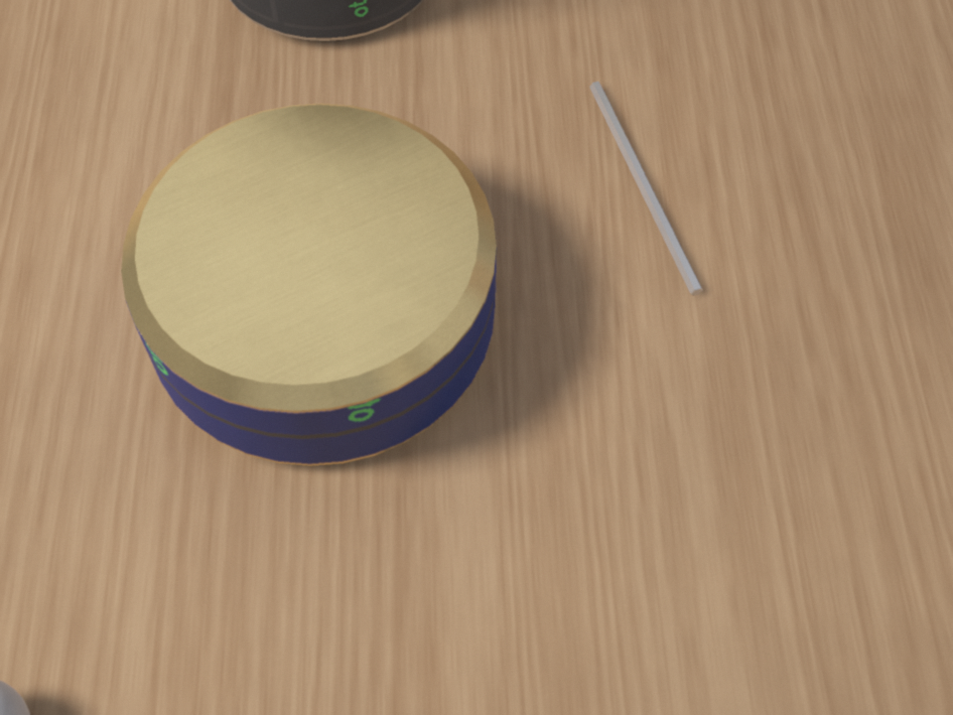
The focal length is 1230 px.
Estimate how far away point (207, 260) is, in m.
0.273
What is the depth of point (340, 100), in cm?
34.3
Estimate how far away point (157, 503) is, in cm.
28.1
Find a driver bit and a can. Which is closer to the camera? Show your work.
Driver bit: pixel (646, 190), depth ~ 32.3 cm
Can: pixel (314, 282), depth ~ 27.0 cm
Depths: 27.0 < 32.3
Answer: can
